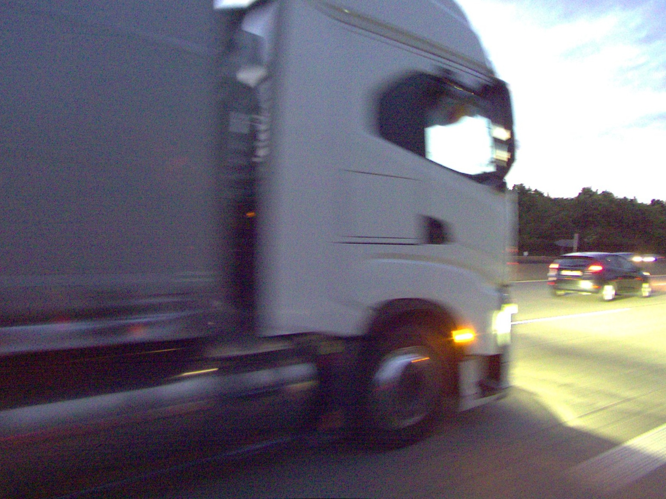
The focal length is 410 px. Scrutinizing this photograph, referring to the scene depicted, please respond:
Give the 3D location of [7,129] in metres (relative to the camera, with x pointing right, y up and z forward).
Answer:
(-1.41, 0.50, 1.76)

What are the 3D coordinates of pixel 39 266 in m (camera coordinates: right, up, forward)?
(-1.31, -0.07, 1.82)

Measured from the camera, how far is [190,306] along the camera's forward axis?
2161mm

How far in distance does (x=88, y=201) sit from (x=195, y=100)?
0.72 metres

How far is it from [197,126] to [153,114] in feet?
0.71

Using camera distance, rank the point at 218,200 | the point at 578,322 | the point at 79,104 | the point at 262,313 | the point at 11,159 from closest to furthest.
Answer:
the point at 11,159 → the point at 79,104 → the point at 218,200 → the point at 262,313 → the point at 578,322

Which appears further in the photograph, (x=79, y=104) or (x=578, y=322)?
(x=578, y=322)

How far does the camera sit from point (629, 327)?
27.0 feet

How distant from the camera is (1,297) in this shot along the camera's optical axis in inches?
68.8

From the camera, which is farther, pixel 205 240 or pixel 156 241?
pixel 205 240

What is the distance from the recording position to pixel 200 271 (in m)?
2.20

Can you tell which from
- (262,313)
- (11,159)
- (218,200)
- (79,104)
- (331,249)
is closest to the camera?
(11,159)

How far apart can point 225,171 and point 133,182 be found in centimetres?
47

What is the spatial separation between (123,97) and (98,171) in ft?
1.24

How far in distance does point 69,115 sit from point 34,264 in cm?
67

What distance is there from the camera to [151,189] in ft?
6.78

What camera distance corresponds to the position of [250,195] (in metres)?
2.35

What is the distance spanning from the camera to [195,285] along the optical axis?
7.15 ft

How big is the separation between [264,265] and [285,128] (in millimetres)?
785

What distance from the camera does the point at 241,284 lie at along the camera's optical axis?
231 cm

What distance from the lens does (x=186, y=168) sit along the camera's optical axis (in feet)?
7.03

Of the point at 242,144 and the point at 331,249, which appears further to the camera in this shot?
the point at 331,249

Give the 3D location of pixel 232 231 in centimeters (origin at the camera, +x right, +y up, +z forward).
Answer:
(-57, 10, 229)
